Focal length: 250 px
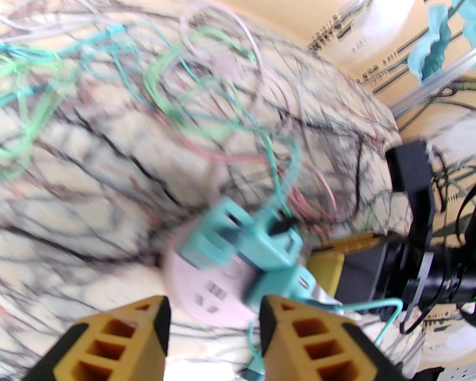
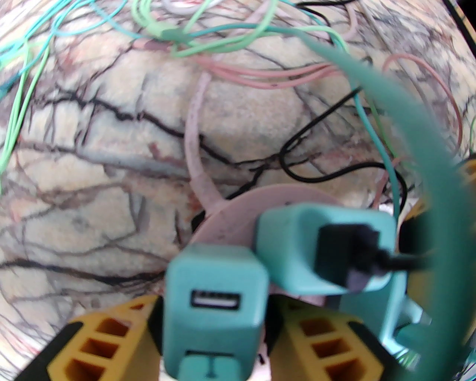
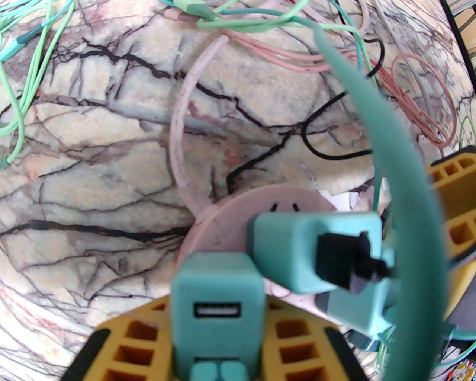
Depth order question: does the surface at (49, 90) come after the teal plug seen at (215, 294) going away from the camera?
yes
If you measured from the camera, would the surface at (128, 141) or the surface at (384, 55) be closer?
The surface at (128, 141) is nearer.
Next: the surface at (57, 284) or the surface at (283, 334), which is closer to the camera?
It's the surface at (283, 334).
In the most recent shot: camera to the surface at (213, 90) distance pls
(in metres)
Depth: 0.142 meters.
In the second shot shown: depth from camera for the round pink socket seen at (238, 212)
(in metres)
Estimated at 0.104 meters.
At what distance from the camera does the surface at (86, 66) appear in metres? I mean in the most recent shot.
The depth is 0.129 meters.
